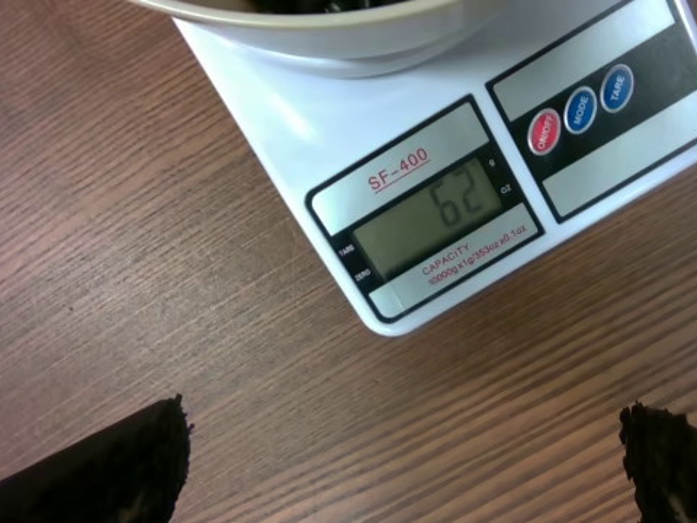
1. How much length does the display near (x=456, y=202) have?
Somewhere around 5.0 centimetres.
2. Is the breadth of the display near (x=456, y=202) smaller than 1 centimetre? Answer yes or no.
No.
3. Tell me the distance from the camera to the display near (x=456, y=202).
I'd say 16.5 centimetres.
